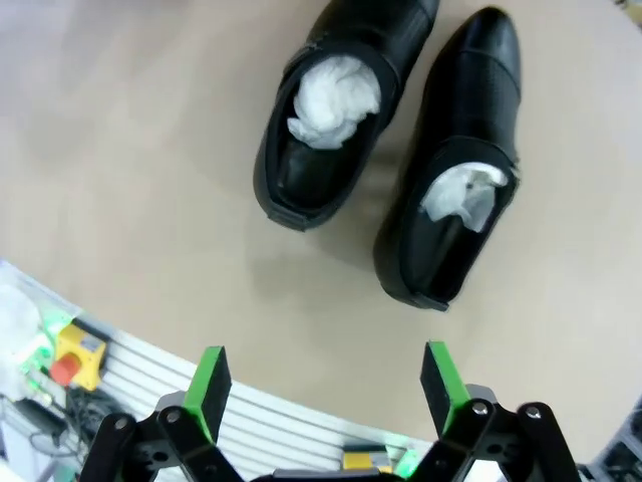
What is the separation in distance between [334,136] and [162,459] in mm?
229

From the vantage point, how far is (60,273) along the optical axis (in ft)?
1.07

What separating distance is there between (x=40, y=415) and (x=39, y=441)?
86mm

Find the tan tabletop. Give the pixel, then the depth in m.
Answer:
[130, 181], 0.308 m

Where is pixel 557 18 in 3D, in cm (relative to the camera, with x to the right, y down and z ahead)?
(25.5, -24.6, 27.6)

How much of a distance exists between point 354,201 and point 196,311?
0.18 m

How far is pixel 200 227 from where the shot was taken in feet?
1.05

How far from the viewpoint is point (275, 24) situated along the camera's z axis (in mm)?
280

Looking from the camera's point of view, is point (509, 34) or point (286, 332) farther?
point (286, 332)

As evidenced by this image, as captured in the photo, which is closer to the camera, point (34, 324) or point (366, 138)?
point (366, 138)

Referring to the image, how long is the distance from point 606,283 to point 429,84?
0.32 m

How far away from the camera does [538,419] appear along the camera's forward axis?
0.08 meters

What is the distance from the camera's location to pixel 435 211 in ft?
0.82

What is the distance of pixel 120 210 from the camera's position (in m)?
0.31

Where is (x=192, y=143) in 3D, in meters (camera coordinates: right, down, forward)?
(-0.114, -0.093, 0.303)

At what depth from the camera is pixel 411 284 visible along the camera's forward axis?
241 millimetres

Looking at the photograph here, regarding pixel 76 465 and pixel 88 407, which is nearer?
pixel 88 407

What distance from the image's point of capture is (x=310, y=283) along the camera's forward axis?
13.14 inches
